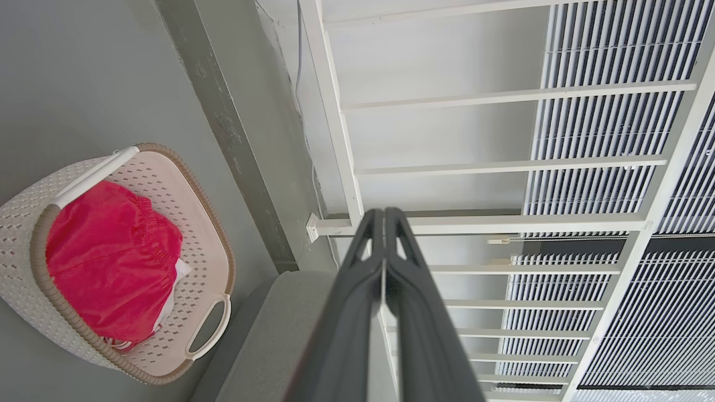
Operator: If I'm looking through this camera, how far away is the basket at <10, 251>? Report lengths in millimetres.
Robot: 296 millimetres.
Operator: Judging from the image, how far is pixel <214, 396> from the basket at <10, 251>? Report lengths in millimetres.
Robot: 408 millimetres.
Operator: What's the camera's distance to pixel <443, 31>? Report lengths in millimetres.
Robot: 746 millimetres.
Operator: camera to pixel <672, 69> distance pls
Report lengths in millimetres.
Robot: 631 millimetres.
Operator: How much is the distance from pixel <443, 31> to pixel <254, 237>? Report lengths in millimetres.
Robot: 700 millimetres.
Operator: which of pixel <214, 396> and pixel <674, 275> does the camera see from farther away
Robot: Pixel <674, 275>.
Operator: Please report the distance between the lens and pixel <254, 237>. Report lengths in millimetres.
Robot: 896 millimetres.
